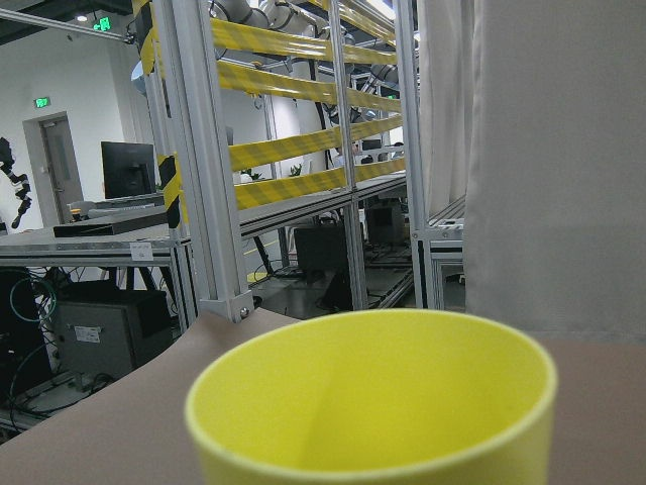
Tell me the distance from the camera to the spot at (137, 308). Answer: 181.1 cm.
Tell me the distance from the camera to the spot at (331, 464). Answer: 14.7 cm.
Tell me the distance from the camera to the spot at (285, 322). Answer: 39.1 cm.
Tell me the distance from the camera to the spot at (141, 308). Answer: 183.1 cm.
